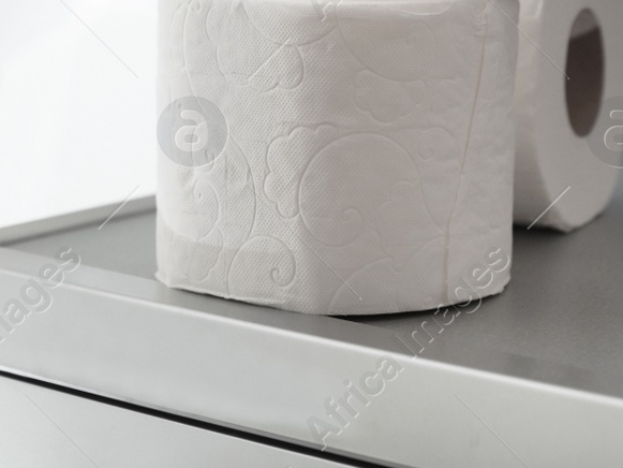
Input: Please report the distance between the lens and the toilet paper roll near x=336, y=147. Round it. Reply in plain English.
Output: About 32 inches from the camera.
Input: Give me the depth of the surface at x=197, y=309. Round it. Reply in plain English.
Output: 32 inches or so.
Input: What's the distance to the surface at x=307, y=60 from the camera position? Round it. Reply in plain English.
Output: Approximately 32 inches.
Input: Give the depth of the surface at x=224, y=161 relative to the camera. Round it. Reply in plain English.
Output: That's 32 inches.
